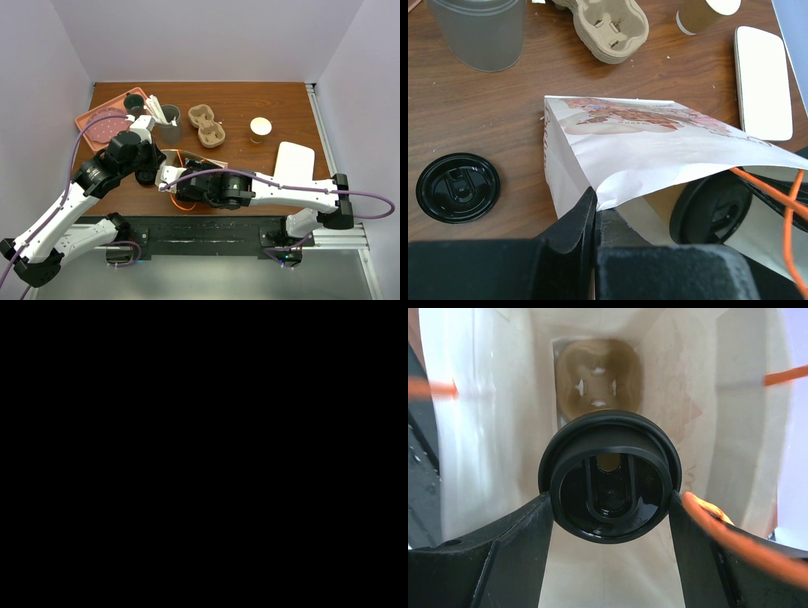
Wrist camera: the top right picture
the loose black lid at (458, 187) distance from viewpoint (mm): 313
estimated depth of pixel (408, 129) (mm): 317
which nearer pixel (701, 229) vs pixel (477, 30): pixel (701, 229)
